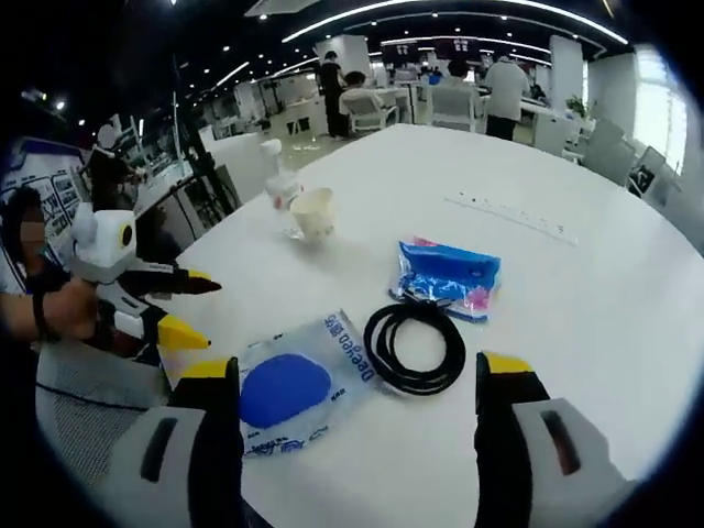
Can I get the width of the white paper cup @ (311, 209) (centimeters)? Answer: 6 cm.
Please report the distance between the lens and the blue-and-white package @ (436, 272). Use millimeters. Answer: 274 mm.
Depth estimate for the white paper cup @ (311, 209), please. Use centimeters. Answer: 32 cm.
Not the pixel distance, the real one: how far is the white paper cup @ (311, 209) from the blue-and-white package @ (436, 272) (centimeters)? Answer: 19 cm.
